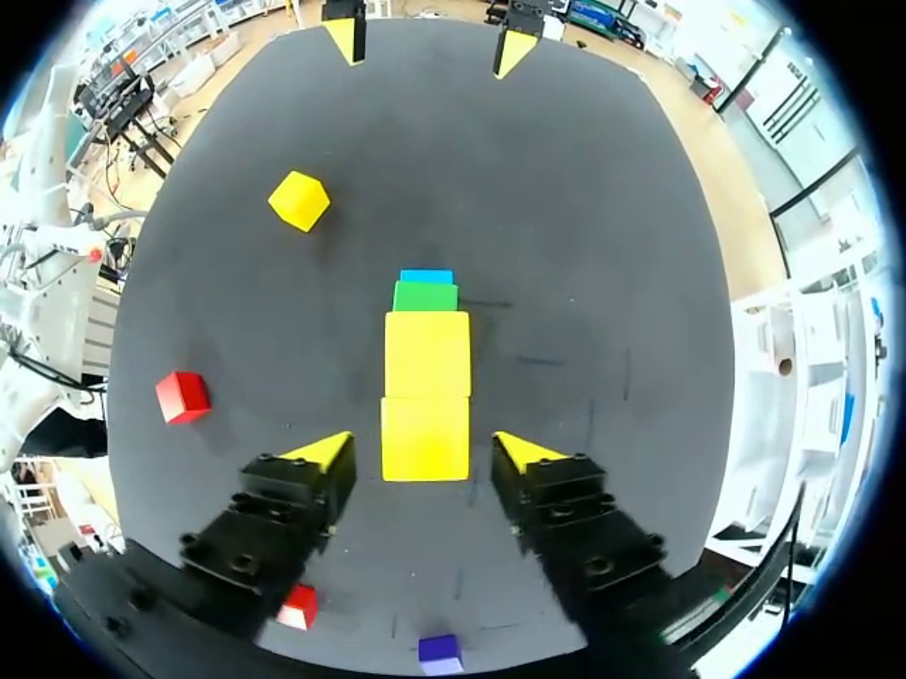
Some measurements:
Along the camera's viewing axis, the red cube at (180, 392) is 150 millimeters out.
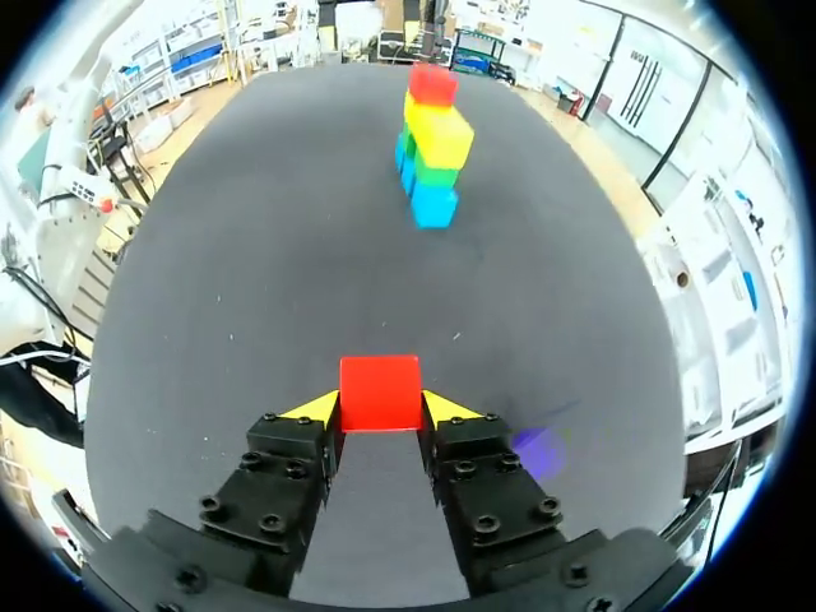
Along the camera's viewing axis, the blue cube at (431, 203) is 211 millimeters out.
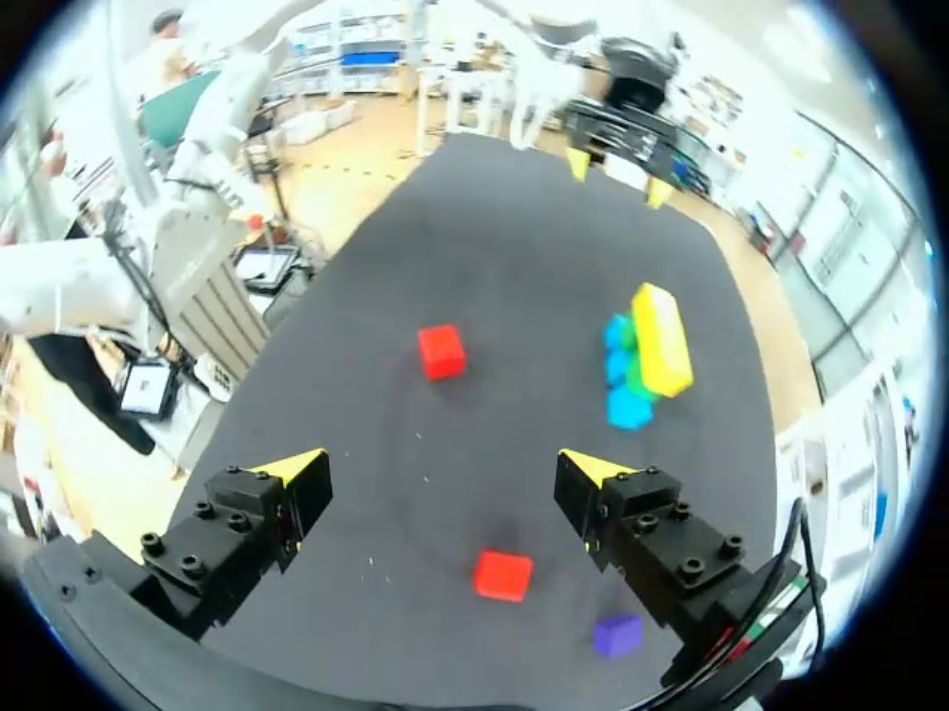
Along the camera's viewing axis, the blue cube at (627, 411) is 245 millimeters out.
